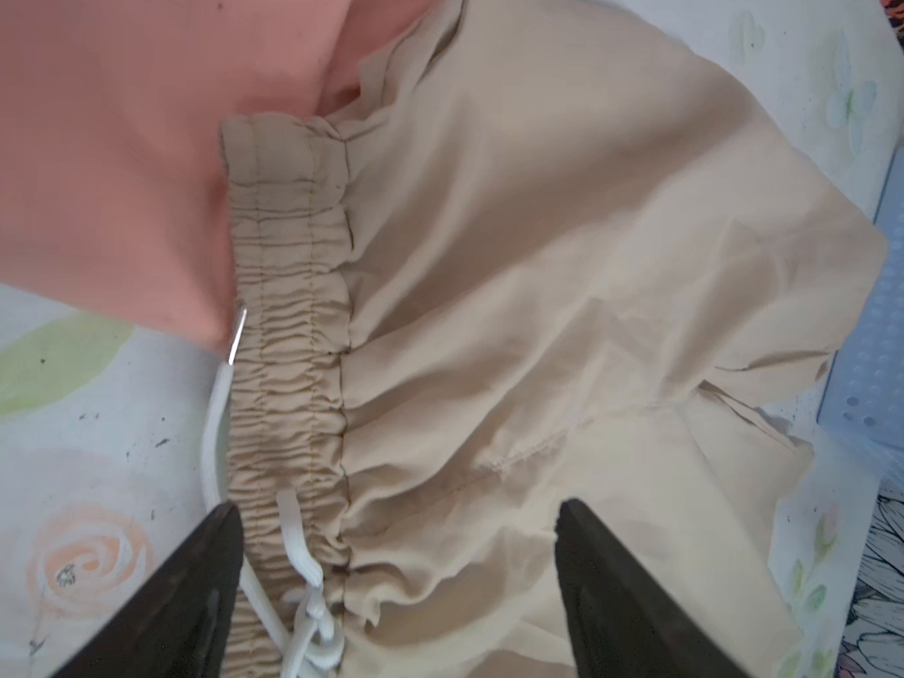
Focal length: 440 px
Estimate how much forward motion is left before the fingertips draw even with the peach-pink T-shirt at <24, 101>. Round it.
About 8 cm, forward only.
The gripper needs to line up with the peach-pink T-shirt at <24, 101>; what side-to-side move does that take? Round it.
Probably 11 cm to the left.
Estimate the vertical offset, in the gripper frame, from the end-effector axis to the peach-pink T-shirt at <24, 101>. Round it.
Should be 7 cm up.
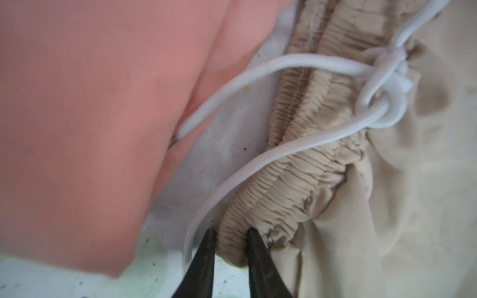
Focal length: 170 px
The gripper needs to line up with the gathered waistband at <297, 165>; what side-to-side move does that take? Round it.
Probably 3 cm to the right.
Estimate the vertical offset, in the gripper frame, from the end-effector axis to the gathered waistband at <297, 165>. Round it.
Should be 4 cm up.
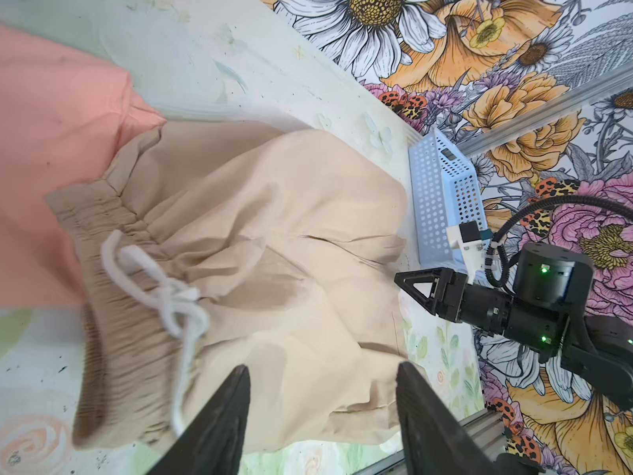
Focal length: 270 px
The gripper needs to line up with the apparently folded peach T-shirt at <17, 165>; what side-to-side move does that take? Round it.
Probably 24 cm to the left.
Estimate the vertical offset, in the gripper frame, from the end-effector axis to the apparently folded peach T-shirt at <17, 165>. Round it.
Should be 4 cm up.
